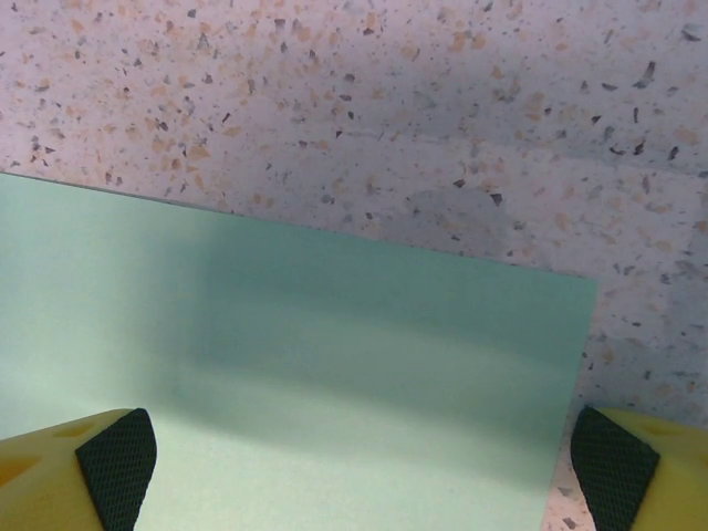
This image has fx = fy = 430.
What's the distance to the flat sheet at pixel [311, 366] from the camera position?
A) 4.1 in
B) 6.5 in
A) 4.1 in

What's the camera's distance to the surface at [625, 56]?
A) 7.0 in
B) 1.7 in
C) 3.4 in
C) 3.4 in

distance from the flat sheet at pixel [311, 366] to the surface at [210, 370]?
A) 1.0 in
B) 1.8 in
A) 1.0 in

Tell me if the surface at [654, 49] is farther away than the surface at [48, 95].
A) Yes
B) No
B) No

